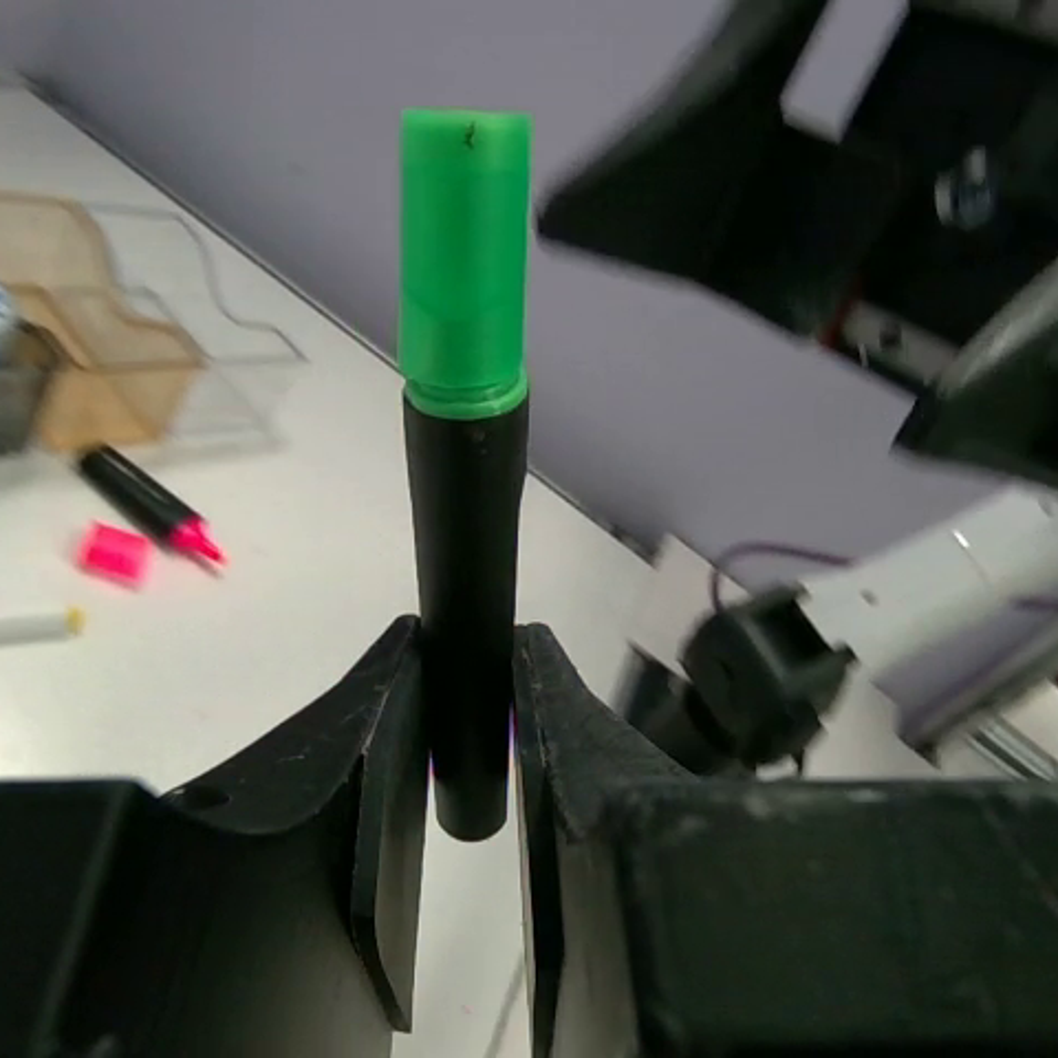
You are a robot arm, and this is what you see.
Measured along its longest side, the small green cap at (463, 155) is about 34 millimetres.
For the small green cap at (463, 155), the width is 15 millimetres.
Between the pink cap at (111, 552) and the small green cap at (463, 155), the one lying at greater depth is the pink cap.
